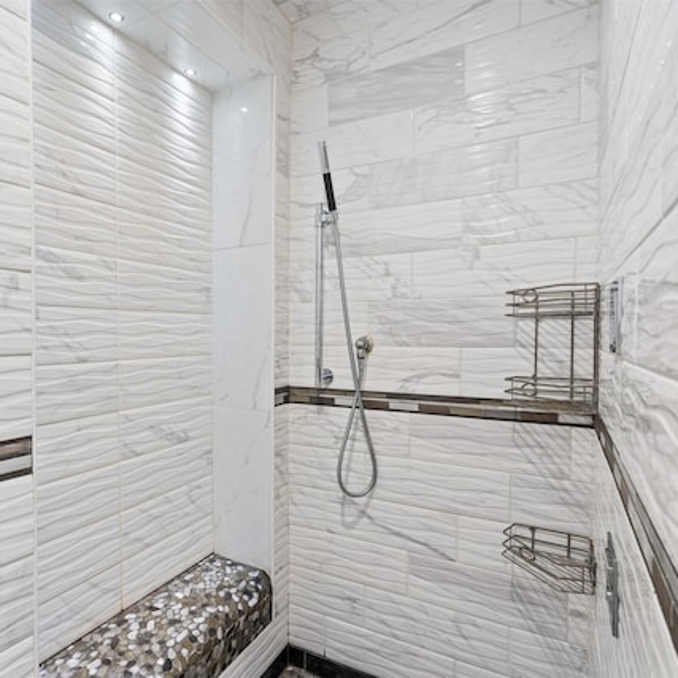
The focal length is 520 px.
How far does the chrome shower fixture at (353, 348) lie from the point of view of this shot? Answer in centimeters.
195.6
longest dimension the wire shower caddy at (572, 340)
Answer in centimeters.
39.1
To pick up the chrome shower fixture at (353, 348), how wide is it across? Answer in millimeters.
205
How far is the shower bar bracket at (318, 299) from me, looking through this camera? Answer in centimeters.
202.8
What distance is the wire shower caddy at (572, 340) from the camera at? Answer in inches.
64.0
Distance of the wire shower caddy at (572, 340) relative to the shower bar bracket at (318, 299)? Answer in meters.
0.885
